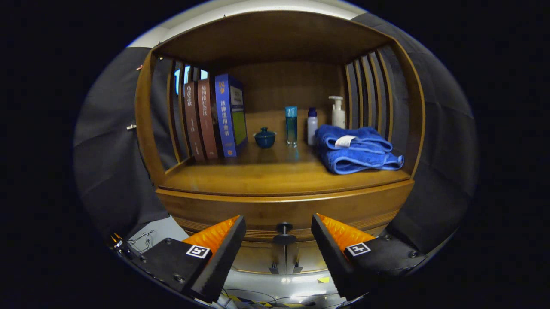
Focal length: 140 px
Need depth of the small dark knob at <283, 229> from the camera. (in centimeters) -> Depth: 20.1 cm.
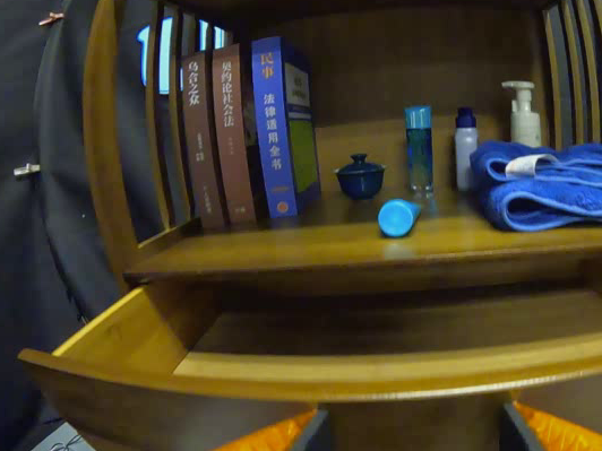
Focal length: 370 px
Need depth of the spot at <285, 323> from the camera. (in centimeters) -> Depth: 39.5 cm.
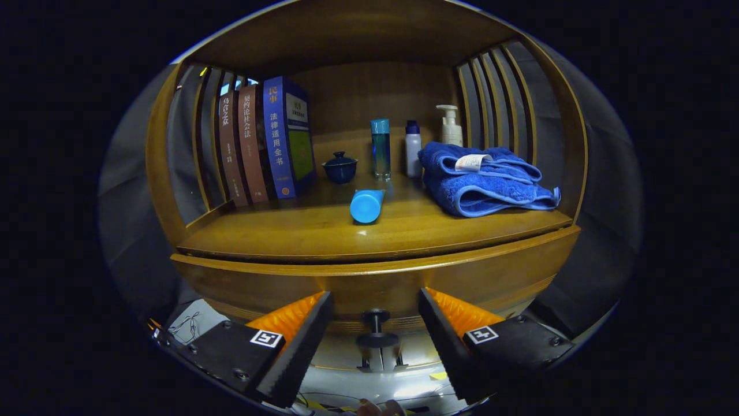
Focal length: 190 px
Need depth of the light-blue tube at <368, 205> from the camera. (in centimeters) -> Depth: 18.7 cm.
